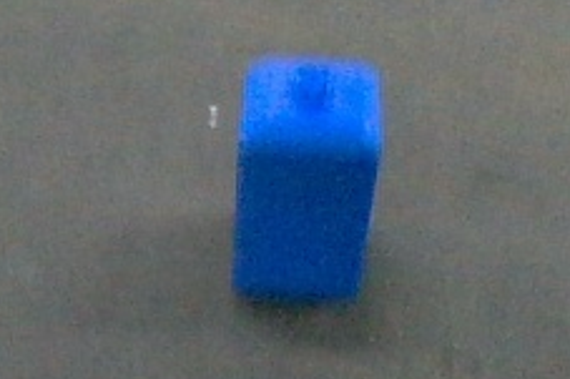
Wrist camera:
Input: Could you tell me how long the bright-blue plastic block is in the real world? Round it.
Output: 8 cm.
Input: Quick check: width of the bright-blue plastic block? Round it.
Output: 4 cm.
